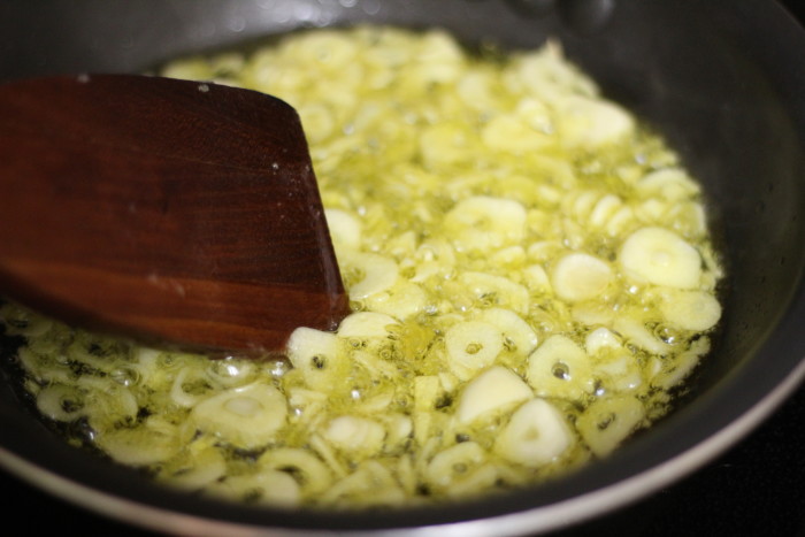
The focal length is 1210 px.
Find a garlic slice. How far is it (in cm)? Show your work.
Location: (534, 435)
Opposite edges: (498, 453), (564, 419)
Apparent size = sqrt((564 - 498)^2 + (453 - 419)^2) = 74 px
True size: about 1.4 cm
Distance = focal length * true size / apparent size = 1210 * 1.4 / 74 = 22.9 cm
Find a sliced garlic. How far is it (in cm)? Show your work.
Location: (243, 415)
Opposite edges: (190, 419), (286, 411)
Apparent size = sqrt((286 - 190)^2 + (419 - 411)^2) = 96 px
True size: about 1.9 cm
Distance = focal length * true size / apparent size = 1210 * 1.9 / 96 = 23.9 cm
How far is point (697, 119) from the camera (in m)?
0.290
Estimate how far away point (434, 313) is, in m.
0.257
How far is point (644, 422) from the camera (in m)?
0.237
